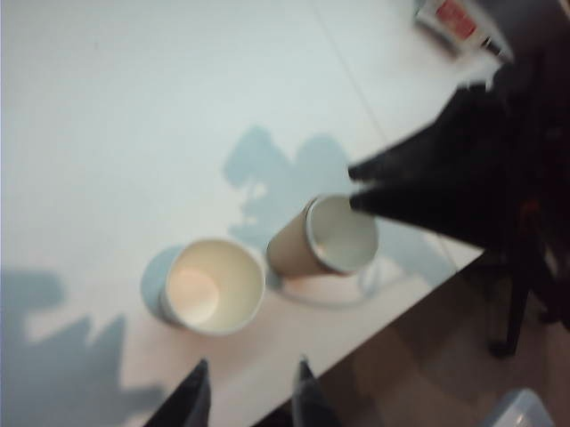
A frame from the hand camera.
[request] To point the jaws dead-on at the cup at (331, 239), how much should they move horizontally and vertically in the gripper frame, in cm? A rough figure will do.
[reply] right: 4 centimetres / down: 13 centimetres
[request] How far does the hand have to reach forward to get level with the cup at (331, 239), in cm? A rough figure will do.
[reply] 27 centimetres
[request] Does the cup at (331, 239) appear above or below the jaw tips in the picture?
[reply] above
